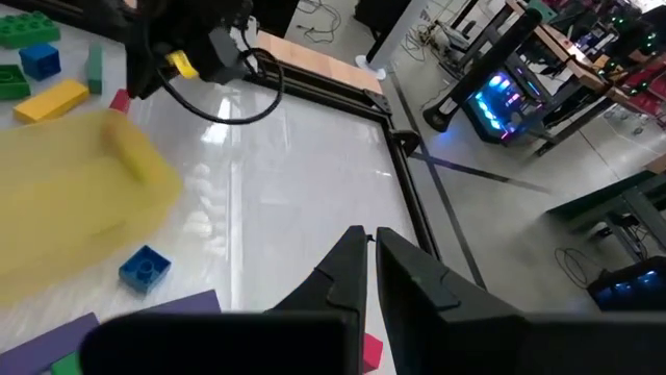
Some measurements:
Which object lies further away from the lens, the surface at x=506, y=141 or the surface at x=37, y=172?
the surface at x=506, y=141

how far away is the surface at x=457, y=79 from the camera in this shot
390.6 centimeters

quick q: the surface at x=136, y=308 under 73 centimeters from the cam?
yes

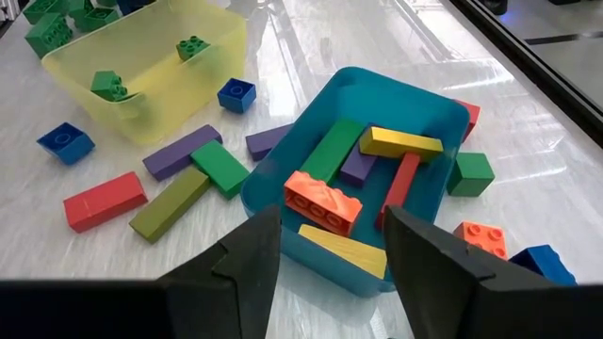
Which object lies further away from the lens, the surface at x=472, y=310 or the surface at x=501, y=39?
the surface at x=501, y=39

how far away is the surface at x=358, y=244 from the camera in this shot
23.9 centimeters

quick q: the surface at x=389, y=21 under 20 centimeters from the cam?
no

